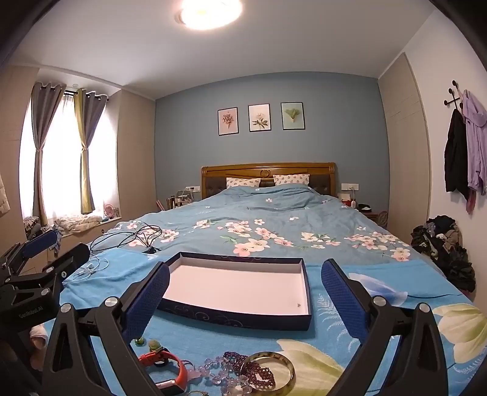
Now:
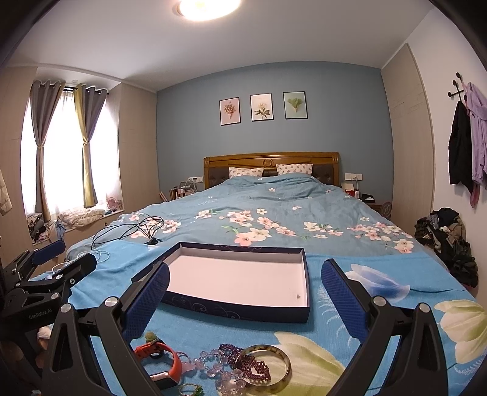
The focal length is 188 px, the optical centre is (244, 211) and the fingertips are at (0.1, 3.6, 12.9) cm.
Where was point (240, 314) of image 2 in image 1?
[243, 322]
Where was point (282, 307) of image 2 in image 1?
[283, 315]
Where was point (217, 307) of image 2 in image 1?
[220, 316]
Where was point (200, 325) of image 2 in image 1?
[203, 333]
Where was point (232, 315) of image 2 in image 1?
[235, 323]
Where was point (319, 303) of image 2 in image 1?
[320, 311]
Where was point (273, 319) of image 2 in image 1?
[275, 327]
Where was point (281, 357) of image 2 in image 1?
[285, 363]
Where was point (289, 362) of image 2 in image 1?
[293, 368]
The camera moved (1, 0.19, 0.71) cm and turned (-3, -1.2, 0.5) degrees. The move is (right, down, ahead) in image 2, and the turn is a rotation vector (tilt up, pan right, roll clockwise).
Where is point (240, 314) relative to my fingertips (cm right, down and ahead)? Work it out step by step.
Match in image 1: (243, 322)
Lens distortion: too large to triangulate
Depth by eye ≈ 23.1 cm
Right of the camera ≈ -0.5 cm
Down from the camera ≈ 14.2 cm
From the fingertips = (right, down, depth) - fingertips = (-0.5, 14.2, 23.1) - (0.1, 3.6, 12.9) = (-0.6, 10.6, 10.2) cm
Would closing now pinch that exact spot? no
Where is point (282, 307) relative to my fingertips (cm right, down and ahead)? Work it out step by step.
Match in image 1: (283, 315)
Lens distortion: too large to triangulate
Depth by eye ≈ 21.4 cm
Right of the camera ≈ 4.8 cm
Down from the camera ≈ 12.3 cm
From the fingertips = (right, down, depth) - fingertips = (4.8, 12.3, 21.4) - (0.1, 3.6, 12.9) = (4.7, 8.7, 8.5) cm
Would closing now pinch that exact spot? no
